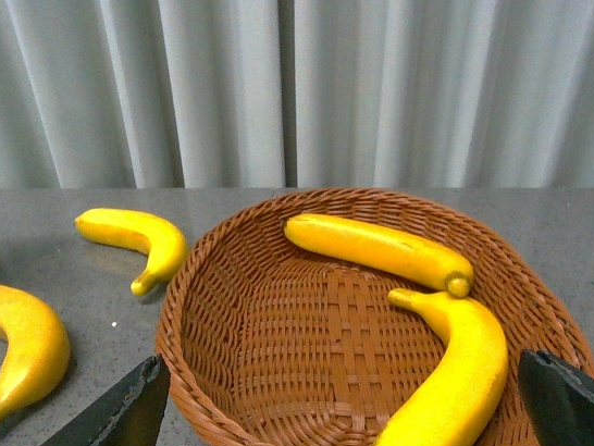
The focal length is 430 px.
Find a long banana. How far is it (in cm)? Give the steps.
Location: (399, 252)
Edges: (288, 219), (474, 277)
Span in pixels = √((474 - 288)² + (277 - 219)²) = 195 px
Physical span ≈ 17.5 cm
Distance from the camera = focal length × physical span / span in pixels = 430 × 17.5 / 195 = 38.6 cm
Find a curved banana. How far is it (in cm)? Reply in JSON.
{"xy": [8, 314], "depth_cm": 32.2}
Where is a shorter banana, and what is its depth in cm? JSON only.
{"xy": [138, 231], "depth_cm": 45.5}
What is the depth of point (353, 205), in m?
0.437
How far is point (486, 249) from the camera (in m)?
0.353
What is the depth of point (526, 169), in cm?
64.6
